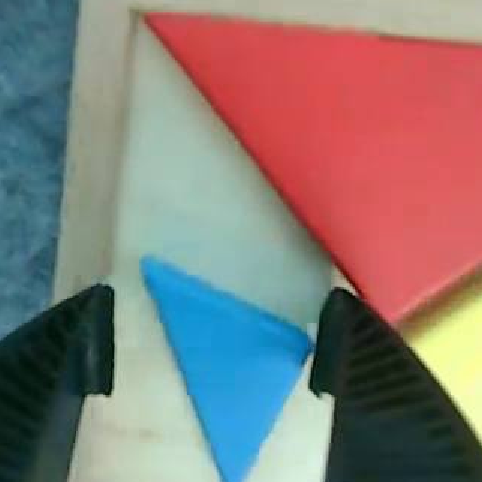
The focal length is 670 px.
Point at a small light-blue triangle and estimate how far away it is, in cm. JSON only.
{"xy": [222, 367], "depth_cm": 12.3}
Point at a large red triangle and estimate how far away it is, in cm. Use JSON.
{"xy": [394, 151], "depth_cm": 11.3}
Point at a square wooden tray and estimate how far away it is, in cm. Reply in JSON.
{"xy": [96, 120], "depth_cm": 12.0}
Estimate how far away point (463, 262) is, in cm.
11.3
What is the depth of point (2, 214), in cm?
13.5
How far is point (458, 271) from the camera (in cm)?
11.3
